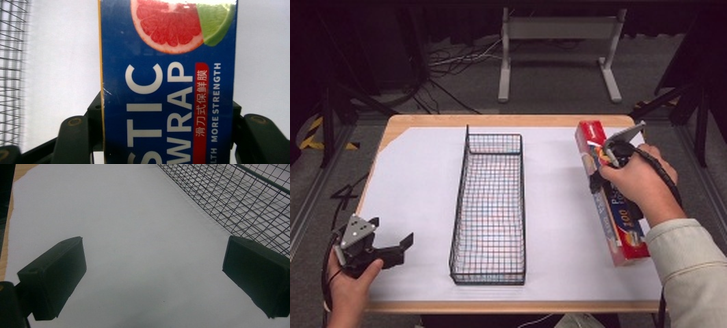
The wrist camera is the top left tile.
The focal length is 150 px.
The depth of the box near 167,90 is 52 millimetres.
From the viewpoint of this photo, the point at 7,110 is 212 millimetres away.
The point at 104,7 sits 49 millimetres from the camera.
As far as I can tell, the point at 249,89 is 188 millimetres from the camera.
The point at 179,154 is at a depth of 55 millimetres.
As far as I can tell, the point at 16,20 is 207 millimetres from the camera.
Looking through the camera, the point at 61,69 is about 204 millimetres away.
From the viewpoint of this photo, the point at 265,8 is 183 millimetres away.
